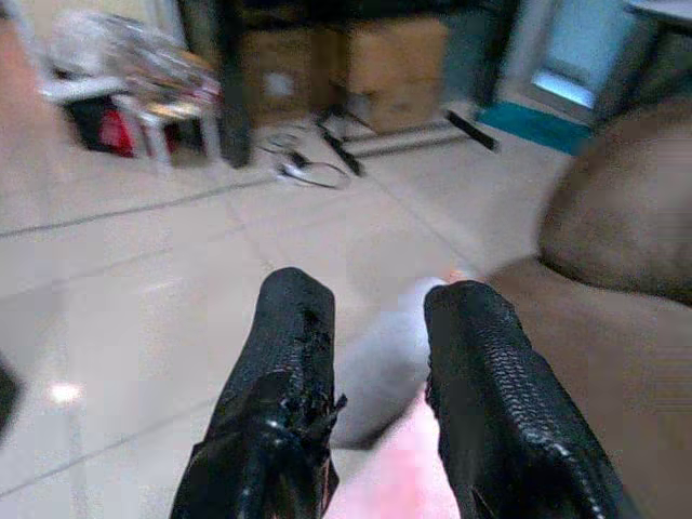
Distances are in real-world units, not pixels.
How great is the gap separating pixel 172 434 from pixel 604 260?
902mm

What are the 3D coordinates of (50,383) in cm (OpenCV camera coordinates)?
(-68.1, 29.3, 100.3)

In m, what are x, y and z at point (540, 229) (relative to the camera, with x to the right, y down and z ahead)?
(0.344, -0.046, 0.783)

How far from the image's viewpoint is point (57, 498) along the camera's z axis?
0.841 m

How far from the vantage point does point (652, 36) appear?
93.6 cm

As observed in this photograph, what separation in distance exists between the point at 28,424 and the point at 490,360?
1.170m

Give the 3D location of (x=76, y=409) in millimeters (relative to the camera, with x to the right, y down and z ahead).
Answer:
(-596, 338, 962)

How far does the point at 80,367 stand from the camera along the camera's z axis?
1.035 metres

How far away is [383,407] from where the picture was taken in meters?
0.760

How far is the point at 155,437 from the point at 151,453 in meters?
0.034

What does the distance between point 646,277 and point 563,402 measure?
2.669 ft

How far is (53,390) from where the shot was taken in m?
0.991

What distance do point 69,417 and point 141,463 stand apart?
205 millimetres

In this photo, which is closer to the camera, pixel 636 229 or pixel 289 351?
pixel 289 351

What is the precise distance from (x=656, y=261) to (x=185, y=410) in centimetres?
95.7

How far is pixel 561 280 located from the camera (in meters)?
0.758

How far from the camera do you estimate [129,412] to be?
3.152ft

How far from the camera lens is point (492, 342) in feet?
0.232

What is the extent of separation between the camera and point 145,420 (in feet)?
3.117

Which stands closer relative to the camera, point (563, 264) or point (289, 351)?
point (289, 351)
